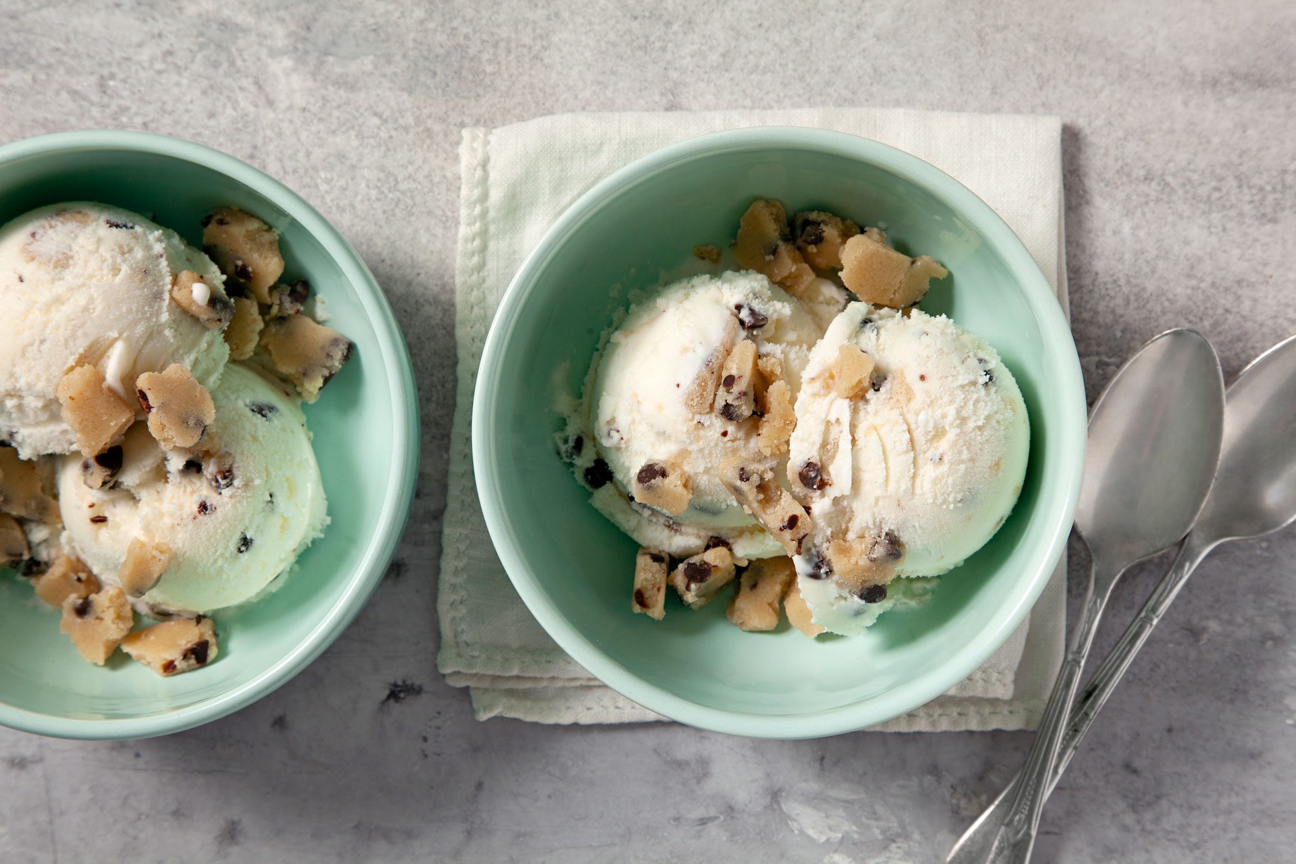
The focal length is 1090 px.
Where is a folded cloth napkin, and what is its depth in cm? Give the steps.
Pixel: (520, 222)
Edge pixels: (442, 668), (934, 113)
Size in pixels = √((934 − 442)² + (668 − 113)²) = 742 px
True size ≈ 17.7 cm
Distance = focal length × true size ÷ size in pixels = 1090 × 17.7 ÷ 742 = 26.0 cm
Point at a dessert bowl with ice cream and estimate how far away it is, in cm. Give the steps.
Pixel: (779, 431)
Edge pixels: (488, 348), (1069, 519)
Size in pixels = √((1069 − 488)² + (519 − 348)²) = 606 px
True size ≈ 12.5 cm
Distance = focal length × true size ÷ size in pixels = 1090 × 12.5 ÷ 606 = 22.5 cm
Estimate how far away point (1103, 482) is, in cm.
26.3
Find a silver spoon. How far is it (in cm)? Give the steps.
Pixel: (1125, 520)
Edge pixels: (1000, 859), (1195, 334)
Size in pixels = √((1195 − 1000)² + (859 − 334)²) = 560 px
True size ≈ 13.4 cm
Distance = focal length × true size ÷ size in pixels = 1090 × 13.4 ÷ 560 = 26.1 cm
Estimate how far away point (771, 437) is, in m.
0.221
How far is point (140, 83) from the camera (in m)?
0.266
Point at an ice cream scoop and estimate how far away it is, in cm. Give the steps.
Pixel: (899, 455)
Edge pixels: (847, 632), (938, 318)
Size in pixels = √((938 − 847)² + (632 − 318)²) = 327 px
True size ≈ 6.5 cm
Distance = focal length × true size ÷ size in pixels = 1090 × 6.5 ÷ 327 = 21.7 cm
